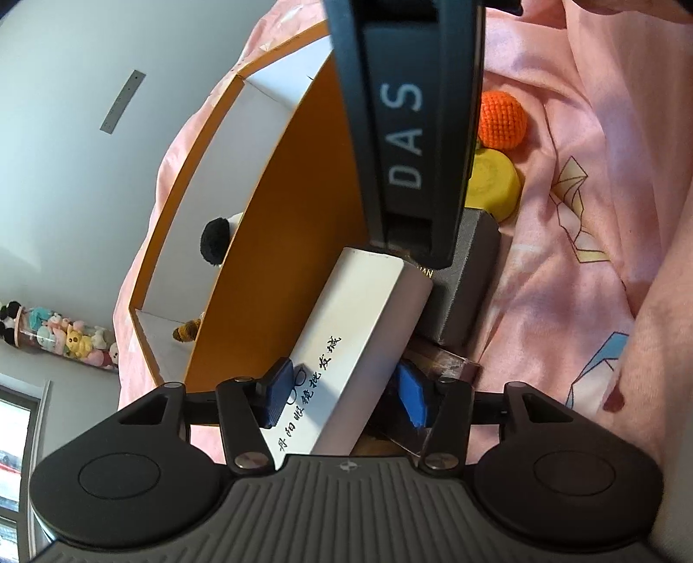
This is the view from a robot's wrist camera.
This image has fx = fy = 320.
Estimate depth: pixel (287, 197). A rough figure will do. Tell me briefly. -> 166 millimetres, roughly.
Determine whether the orange crochet ball located at (503, 119) is positioned farther from the camera than pixel (159, 164). (yes/no) -> no
Find the depth of the grey box located at (468, 277). A rough figure will do. Tell me briefly. -> Depth: 144 millimetres.
what is distance of the white case located at (364, 329) to the camera
A rough figure will do. Tell me briefly. -> About 132 millimetres from the camera.
What's the z-distance of pixel (93, 241) from the camera? A rough figure will do. Tell me briefly. -> Estimated at 1536 millimetres.
